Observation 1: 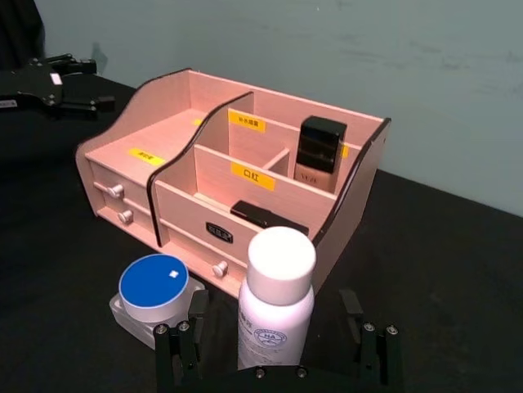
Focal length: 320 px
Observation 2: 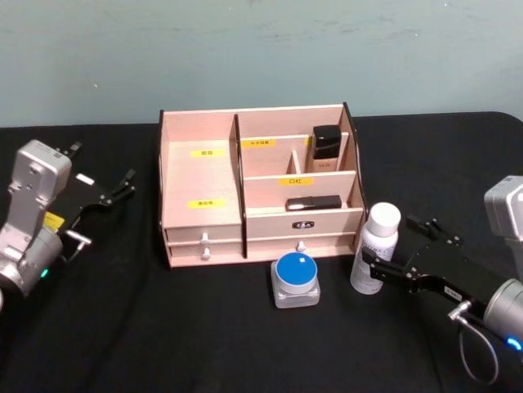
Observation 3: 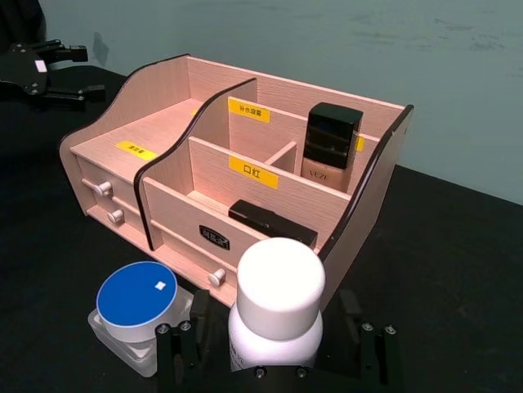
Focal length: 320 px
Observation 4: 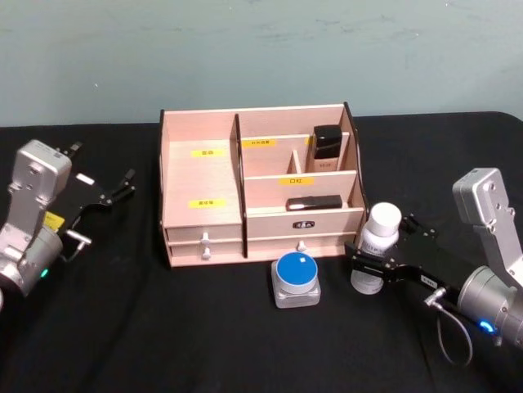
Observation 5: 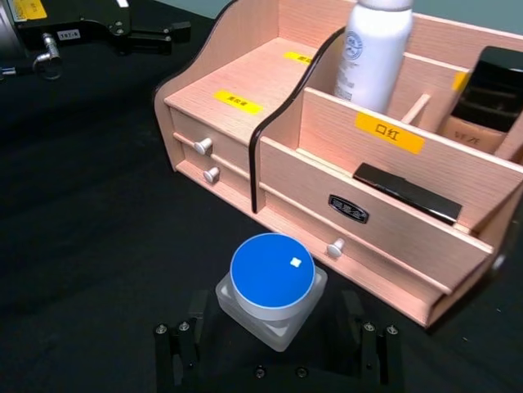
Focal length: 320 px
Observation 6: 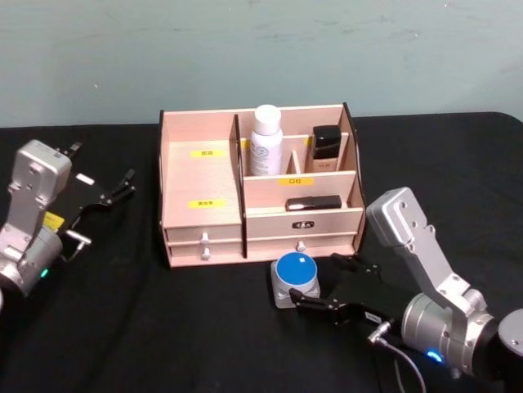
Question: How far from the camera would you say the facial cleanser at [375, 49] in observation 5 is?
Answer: Roughly 21 cm.

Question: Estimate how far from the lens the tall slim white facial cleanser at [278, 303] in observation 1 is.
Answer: It's 17 cm away.

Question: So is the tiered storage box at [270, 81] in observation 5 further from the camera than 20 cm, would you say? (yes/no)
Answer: Yes.

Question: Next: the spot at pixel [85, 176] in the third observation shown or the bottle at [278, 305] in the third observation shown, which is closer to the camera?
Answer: The bottle at [278, 305] in the third observation shown is nearer the lens.

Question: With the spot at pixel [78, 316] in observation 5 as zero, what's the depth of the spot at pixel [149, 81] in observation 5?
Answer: Just about 24 cm.

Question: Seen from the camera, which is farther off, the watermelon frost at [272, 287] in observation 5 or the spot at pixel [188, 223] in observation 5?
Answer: The farther one is the spot at pixel [188, 223] in observation 5.

